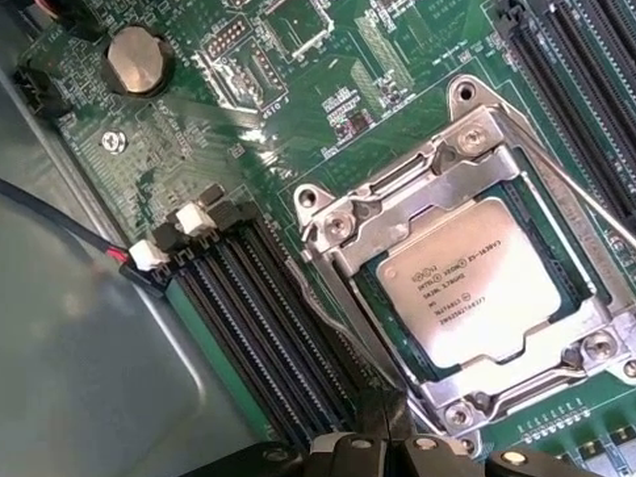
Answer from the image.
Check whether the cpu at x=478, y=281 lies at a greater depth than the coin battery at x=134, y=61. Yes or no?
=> No.
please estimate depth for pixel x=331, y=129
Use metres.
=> Maybe 0.160 metres.
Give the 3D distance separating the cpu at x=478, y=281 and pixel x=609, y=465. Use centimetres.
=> Estimated: 7.1 centimetres.
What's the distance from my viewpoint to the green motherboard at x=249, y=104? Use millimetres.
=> 166 millimetres from the camera.
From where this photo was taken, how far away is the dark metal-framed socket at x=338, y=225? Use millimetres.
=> 158 millimetres or so.
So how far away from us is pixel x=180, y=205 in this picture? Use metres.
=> About 0.177 metres.
